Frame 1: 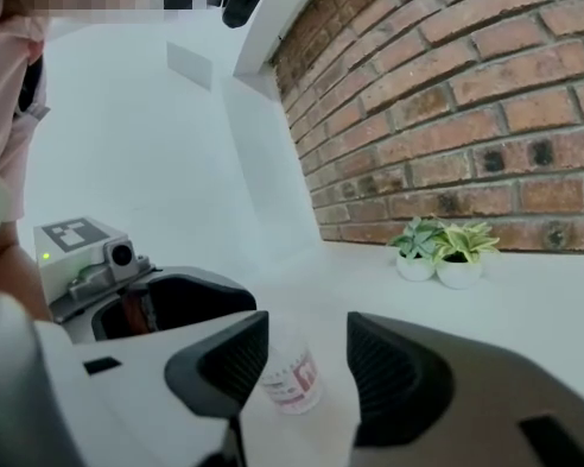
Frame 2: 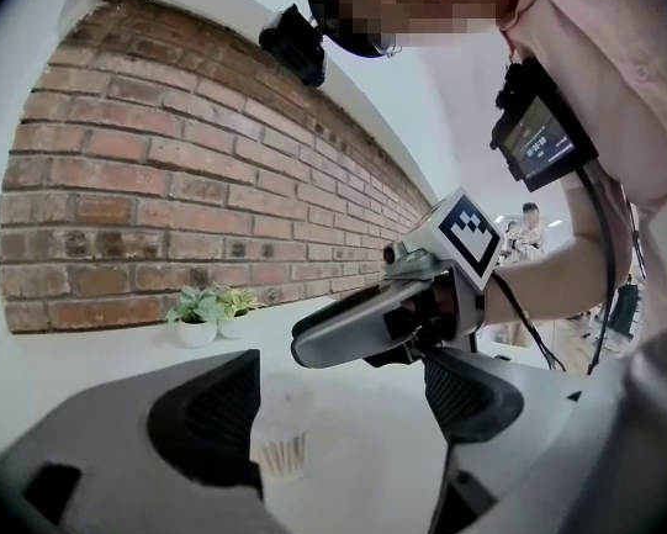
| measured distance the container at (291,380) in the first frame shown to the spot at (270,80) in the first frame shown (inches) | 31.4 |
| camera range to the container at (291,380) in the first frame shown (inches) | 4.4 |
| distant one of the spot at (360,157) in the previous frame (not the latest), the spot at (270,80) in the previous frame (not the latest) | spot at (270,80) in the previous frame (not the latest) |
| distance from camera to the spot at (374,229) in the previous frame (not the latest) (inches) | 16.3 |
